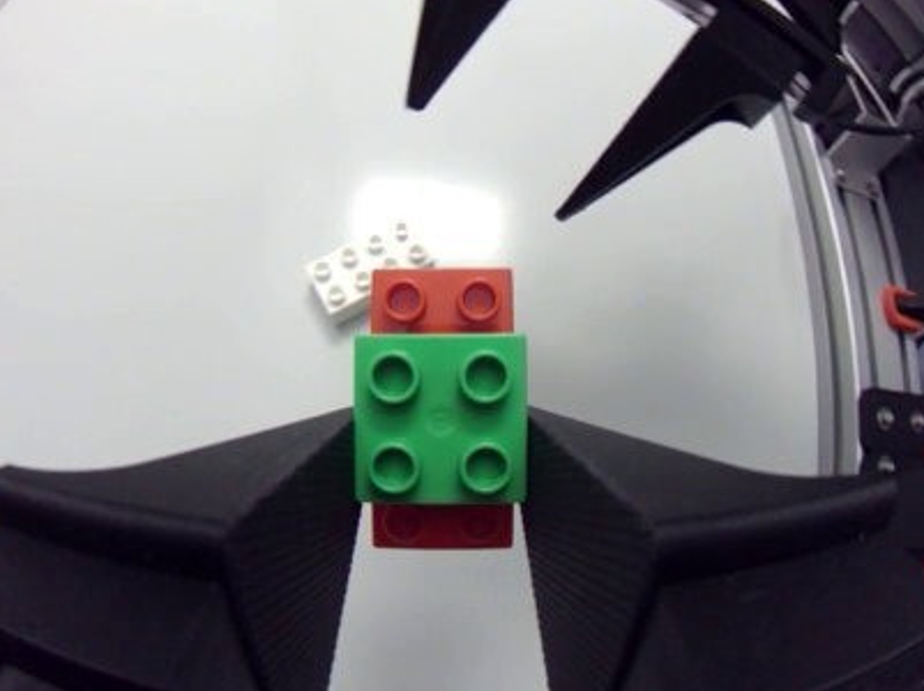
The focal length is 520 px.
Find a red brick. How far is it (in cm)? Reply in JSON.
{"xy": [443, 302], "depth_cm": 11.8}
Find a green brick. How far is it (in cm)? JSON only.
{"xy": [441, 415], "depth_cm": 9.6}
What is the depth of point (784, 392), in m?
0.273
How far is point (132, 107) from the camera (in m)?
0.344
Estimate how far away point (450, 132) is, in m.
0.340
